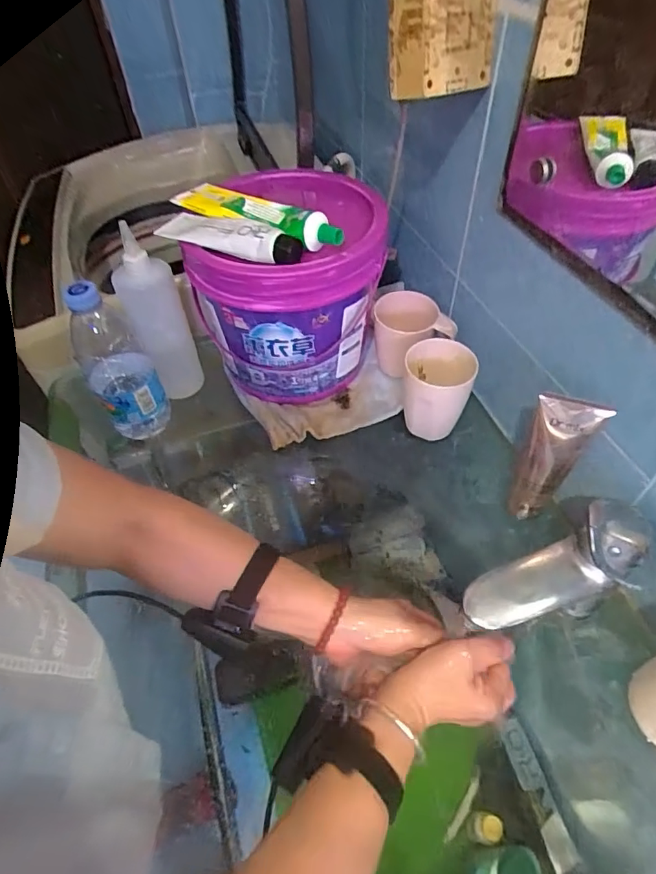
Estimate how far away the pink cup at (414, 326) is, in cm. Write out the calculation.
Edges: (381, 370), (449, 318)
Actual size ~ 11.1 cm
Size in pixels = sqrt((449 - 381)**2 + (370 - 318)**2) = 86 px
Focal length ~ 490 px
Distance from the camera = focal length * actual size / size in pixels = 490 * 11.1 / 86 = 63.2 cm
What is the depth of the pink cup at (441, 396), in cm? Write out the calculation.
Edges: (439, 337), (439, 440)
Actual size ~ 11.9 cm
Size in pixels = 440 - 337 = 103 px
Distance from the camera = focal length * actual size / size in pixels = 490 * 11.9 / 103 = 56.6 cm
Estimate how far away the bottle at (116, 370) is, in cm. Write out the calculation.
Edges: (67, 286), (161, 433)
Actual size ~ 19.0 cm
Size in pixels = sqrt((161 - 67)**2 + (433 - 286)**2) = 174 px
Distance from the camera = focal length * actual size / size in pixels = 490 * 19.0 / 174 = 53.5 cm
